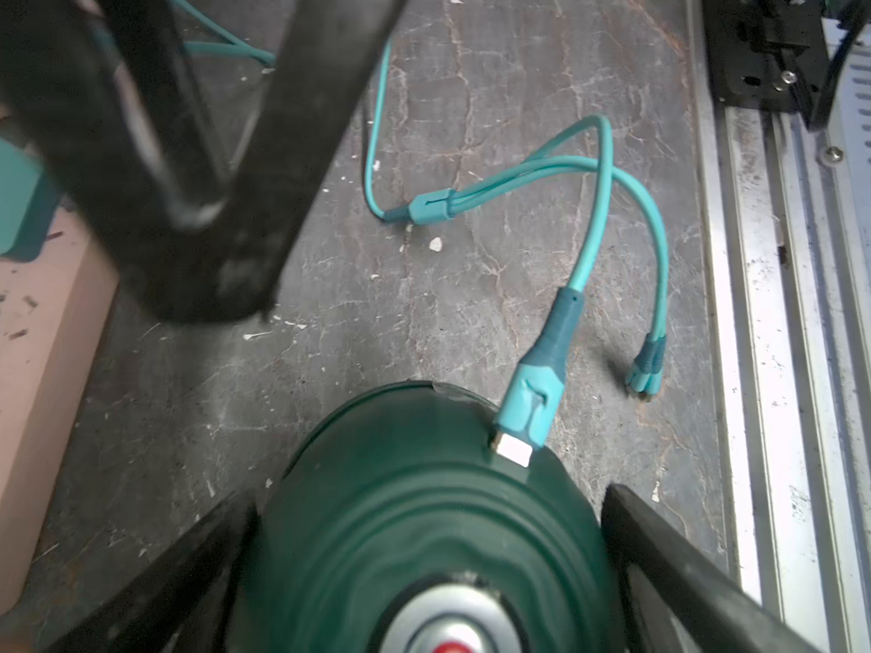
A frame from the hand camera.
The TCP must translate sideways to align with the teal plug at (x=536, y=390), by 22 mm to the right.
